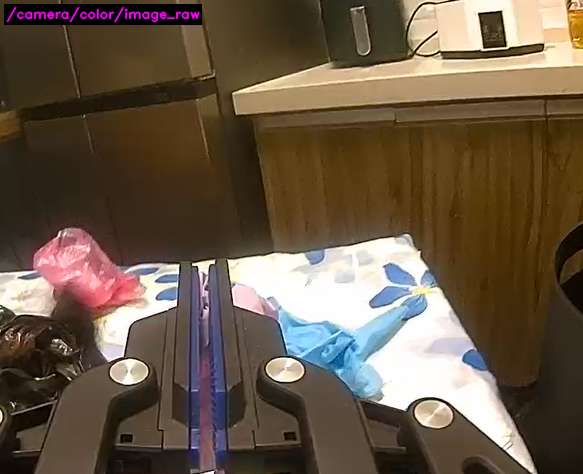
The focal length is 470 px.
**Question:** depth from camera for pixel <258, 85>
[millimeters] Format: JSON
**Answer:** {"result_mm": 1058}

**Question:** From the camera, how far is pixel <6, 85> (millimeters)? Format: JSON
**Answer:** {"result_mm": 1242}

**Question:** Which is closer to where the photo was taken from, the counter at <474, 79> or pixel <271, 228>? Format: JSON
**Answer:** {"result": "counter at <474, 79>"}

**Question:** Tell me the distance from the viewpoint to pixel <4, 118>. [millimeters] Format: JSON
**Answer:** {"result_mm": 1217}

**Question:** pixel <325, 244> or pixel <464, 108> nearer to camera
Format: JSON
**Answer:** {"result": "pixel <464, 108>"}

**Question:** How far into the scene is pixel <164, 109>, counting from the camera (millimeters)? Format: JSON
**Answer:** {"result_mm": 936}

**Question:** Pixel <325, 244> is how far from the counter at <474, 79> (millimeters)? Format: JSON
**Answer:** {"result_mm": 480}

